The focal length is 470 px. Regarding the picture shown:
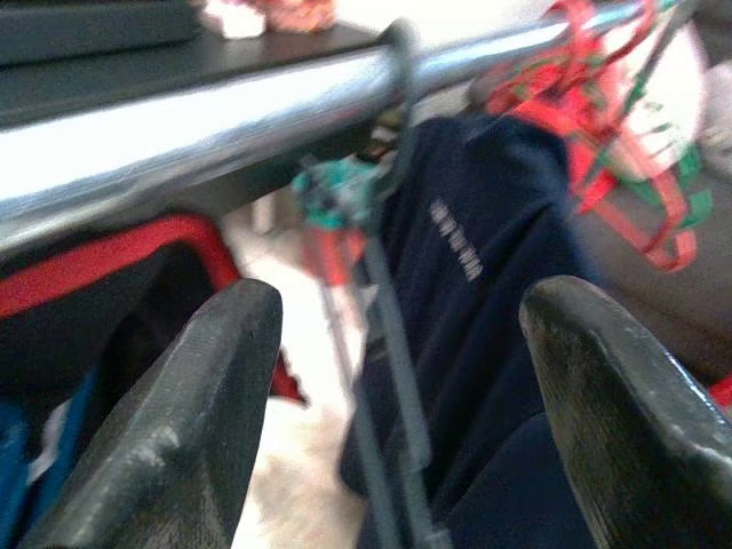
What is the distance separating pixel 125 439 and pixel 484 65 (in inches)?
8.35

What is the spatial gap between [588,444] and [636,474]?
0.042ft

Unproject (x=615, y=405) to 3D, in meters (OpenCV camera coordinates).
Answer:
(0.036, 0.020, 0.067)

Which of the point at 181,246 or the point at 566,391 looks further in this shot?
the point at 181,246

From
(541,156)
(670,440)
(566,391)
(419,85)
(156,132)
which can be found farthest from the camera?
(541,156)

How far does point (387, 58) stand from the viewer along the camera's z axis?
0.17 m

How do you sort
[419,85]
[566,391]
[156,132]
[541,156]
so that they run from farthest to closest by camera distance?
[541,156] > [419,85] > [156,132] > [566,391]

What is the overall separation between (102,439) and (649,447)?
70 millimetres

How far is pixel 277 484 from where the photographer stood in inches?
34.09

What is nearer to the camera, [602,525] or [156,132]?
[602,525]

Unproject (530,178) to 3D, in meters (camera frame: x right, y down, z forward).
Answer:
(0.105, -0.061, 0.302)

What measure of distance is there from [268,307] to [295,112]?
75mm

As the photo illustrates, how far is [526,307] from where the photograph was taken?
95mm

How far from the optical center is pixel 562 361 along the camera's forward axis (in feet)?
0.27

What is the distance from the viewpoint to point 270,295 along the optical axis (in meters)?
0.09

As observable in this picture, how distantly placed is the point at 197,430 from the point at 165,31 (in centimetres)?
109.4

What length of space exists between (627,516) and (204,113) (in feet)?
0.41

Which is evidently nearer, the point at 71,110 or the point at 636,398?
the point at 636,398

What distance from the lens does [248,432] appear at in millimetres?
77

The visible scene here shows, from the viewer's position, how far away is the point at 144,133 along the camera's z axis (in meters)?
0.11

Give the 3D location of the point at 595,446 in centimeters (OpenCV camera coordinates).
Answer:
(3.6, 2.8, 7.3)

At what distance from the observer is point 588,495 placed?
7.3cm

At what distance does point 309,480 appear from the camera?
0.88 metres
